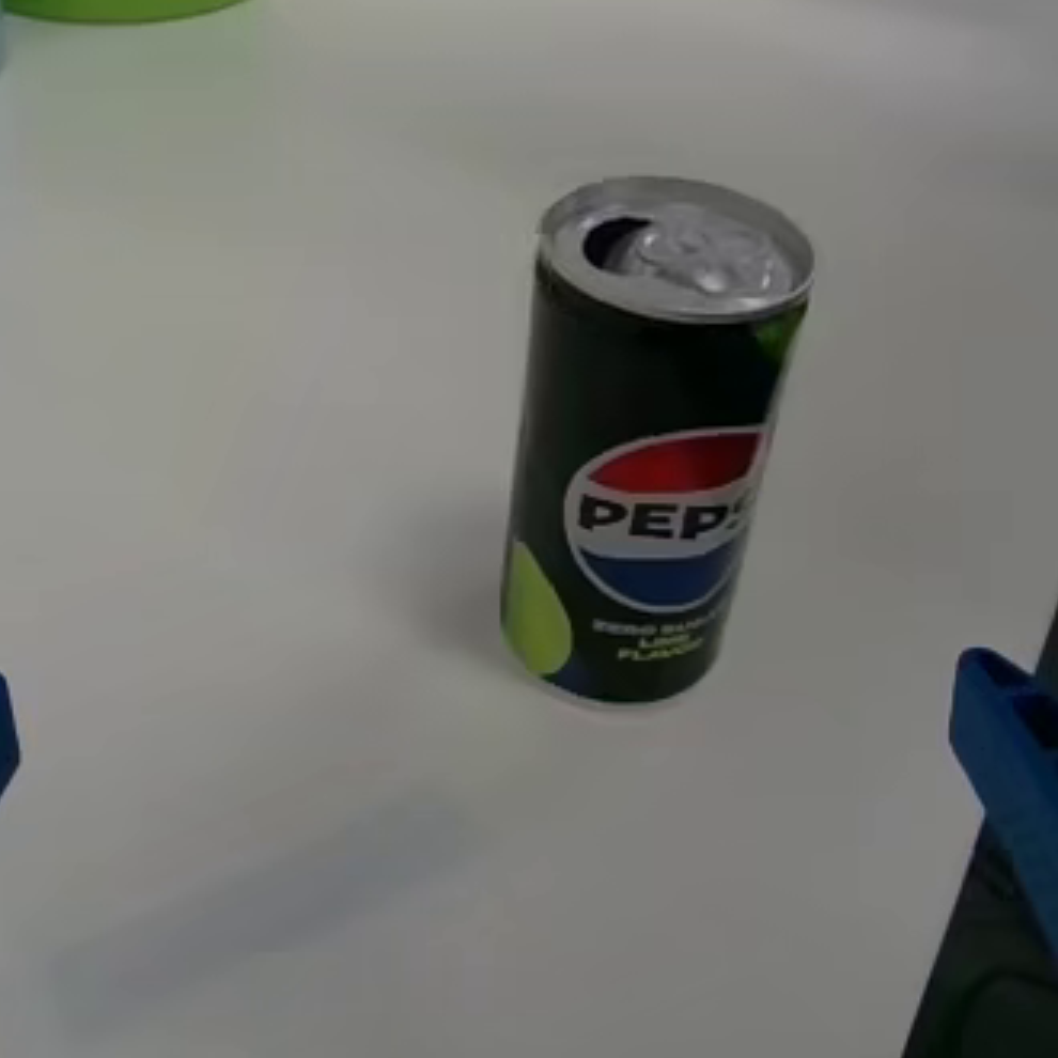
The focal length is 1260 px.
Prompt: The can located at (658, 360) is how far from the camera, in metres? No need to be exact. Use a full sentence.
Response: The can located at (658, 360) is at a depth of 0.22 metres.

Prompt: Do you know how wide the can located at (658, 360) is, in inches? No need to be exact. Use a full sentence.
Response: The true width of the can located at (658, 360) is 2 inches.

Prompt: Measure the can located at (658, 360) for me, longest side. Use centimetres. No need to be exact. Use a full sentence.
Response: Lengthwise, the can located at (658, 360) comes in at around 11 centimetres.

